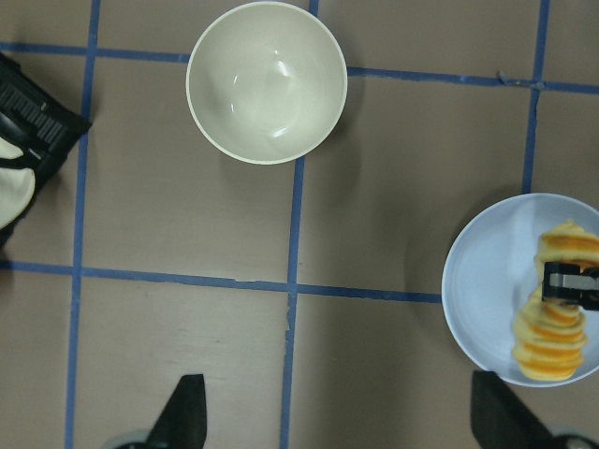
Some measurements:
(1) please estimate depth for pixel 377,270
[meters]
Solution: 0.472 meters
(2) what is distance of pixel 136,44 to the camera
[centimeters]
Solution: 47.8 centimeters
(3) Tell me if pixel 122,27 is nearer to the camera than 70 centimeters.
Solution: yes
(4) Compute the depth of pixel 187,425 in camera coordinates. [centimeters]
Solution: 12.5 centimeters
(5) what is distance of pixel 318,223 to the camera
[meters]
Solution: 0.474 meters
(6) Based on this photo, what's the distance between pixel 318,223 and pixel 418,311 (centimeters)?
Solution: 14.5 centimeters
